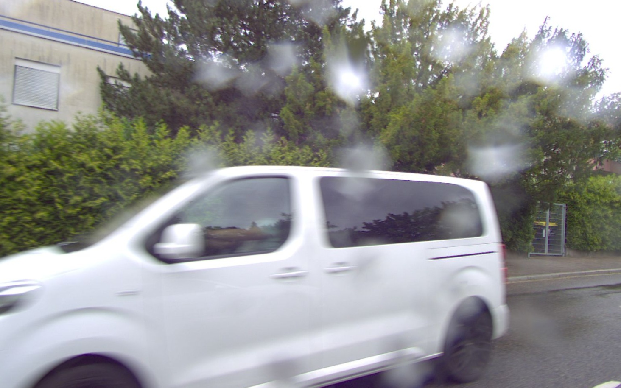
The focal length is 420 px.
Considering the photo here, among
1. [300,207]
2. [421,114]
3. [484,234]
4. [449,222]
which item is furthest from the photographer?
[421,114]

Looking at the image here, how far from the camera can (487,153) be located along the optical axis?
14.2 metres

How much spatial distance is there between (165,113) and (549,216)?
1591cm

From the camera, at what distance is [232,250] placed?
9.06ft

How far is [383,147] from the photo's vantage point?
10.2m

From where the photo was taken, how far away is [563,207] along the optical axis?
58.6 feet

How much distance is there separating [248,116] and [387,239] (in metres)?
11.5

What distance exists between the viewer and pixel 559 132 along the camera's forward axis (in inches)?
458

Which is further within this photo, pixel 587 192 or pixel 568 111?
pixel 587 192

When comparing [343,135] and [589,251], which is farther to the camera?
[589,251]

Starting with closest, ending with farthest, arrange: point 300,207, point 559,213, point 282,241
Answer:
point 282,241
point 300,207
point 559,213

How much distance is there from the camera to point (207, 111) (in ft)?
40.2

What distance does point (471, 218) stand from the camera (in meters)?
3.93

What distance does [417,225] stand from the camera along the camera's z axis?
3.62 meters

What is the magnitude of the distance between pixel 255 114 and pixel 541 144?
28.8 ft

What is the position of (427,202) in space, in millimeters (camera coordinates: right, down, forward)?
(1012, 76, 3692)

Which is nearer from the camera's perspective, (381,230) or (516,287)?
(381,230)

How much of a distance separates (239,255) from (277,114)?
10425 mm

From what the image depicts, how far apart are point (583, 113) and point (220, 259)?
471 inches

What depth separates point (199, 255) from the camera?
2.65 m

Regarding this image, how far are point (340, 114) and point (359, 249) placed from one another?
839 centimetres

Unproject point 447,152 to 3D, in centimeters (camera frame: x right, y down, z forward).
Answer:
(374, -109, 1178)

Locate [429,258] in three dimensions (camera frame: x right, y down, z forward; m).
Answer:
(1.04, 0.54, 3.72)
